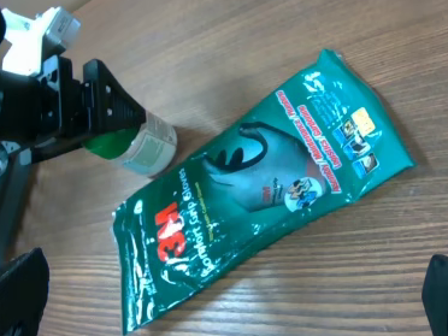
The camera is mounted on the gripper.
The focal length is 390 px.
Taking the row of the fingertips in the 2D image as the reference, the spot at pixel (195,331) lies below it.
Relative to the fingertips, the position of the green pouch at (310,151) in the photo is higher.
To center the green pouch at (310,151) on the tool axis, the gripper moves 0.060 meters right and 0.077 meters down.
